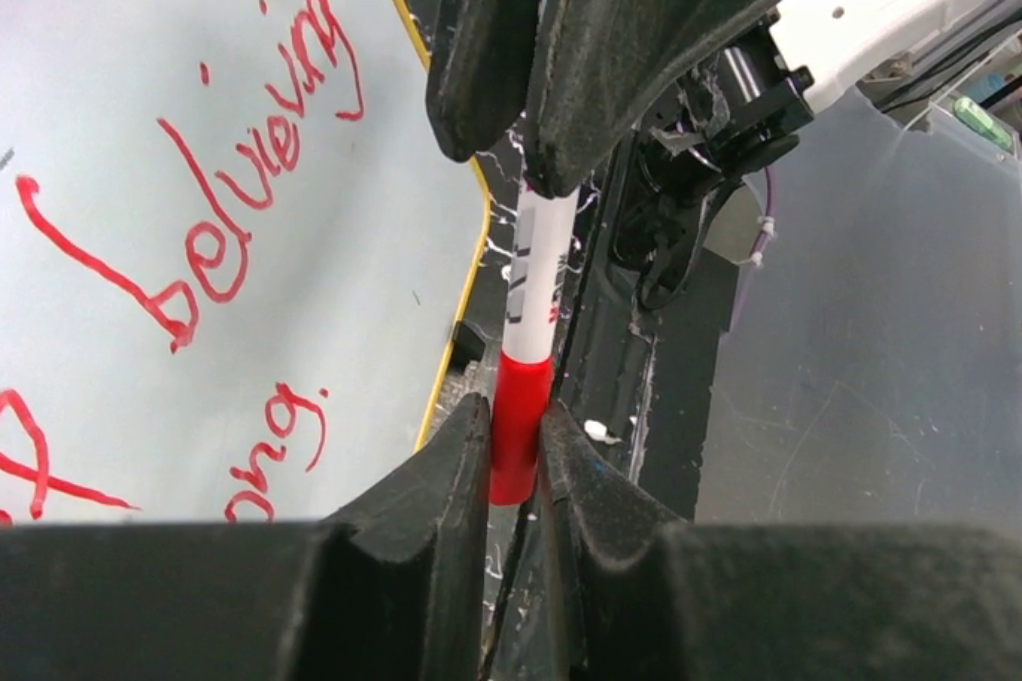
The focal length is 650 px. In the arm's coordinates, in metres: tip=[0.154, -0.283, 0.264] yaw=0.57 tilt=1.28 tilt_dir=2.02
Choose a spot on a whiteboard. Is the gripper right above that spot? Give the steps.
Whiteboard: pixel (194, 233)
Spot straight below the gripper: (512, 406)
Error right in the picture ≈ -0.081 m
Error up in the picture ≈ 0.063 m
Picture right, in the arm's axes = (cos(yaw), sin(yaw)) = (cos(0.57), sin(0.57)) = (0.842, 0.540)
Picture up, in the arm's axes = (-sin(yaw), cos(yaw)) = (-0.540, 0.842)
Move = error right × picture right + error up × picture up = -0.081 × (0.842, 0.540) + 0.063 × (-0.540, 0.842) = (-0.102, 0.009) m
Target = tip + move = (0.154, -0.283) + (-0.102, 0.009) = (0.052, -0.274) m
Length of the move = √((-0.102)² + 0.009²) = 0.102 m
Lined up (within 0.02 m)? 0.102 ≥ 0.02, so no
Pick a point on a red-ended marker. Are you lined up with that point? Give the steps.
Red-ended marker: pixel (546, 215)
Spot straight below the gripper: (512, 406)
Error right in the picture ≈ -0.017 m, after correcting for the viewing angle (in raw pixels, the point is right of the landing spot)
Error up in the picture ≈ 0.016 m
Picture right, in the arm's axes = (cos(yaw), sin(yaw)) = (cos(0.57), sin(0.57)) = (0.842, 0.540)
Picture up, in the arm's axes = (-sin(yaw), cos(yaw)) = (-0.540, 0.842)
Move = error right × picture right + error up × picture up = -0.017 × (0.842, 0.540) + 0.016 × (-0.540, 0.842) = (-0.023, 0.004) m
Target = tip + move = (0.154, -0.283) + (-0.023, 0.004) = (0.131, -0.279) m
Length of the move = √((-0.023)² + 0.004²) = 0.023 m
Lined up (within 0.02 m)? 0.023 ≥ 0.02, so no
